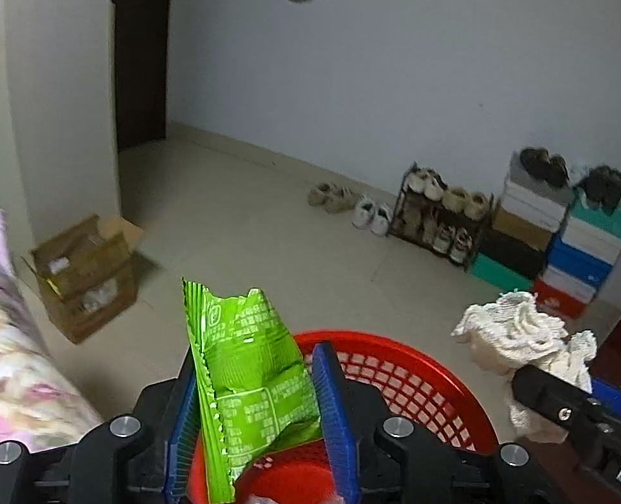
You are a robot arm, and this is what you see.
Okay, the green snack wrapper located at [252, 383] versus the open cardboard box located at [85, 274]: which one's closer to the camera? the green snack wrapper
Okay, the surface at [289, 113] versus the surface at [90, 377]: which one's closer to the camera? the surface at [90, 377]
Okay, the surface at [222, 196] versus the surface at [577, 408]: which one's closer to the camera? the surface at [577, 408]
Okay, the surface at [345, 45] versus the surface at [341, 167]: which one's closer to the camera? the surface at [345, 45]
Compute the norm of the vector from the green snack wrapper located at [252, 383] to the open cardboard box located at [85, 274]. 99.1 cm
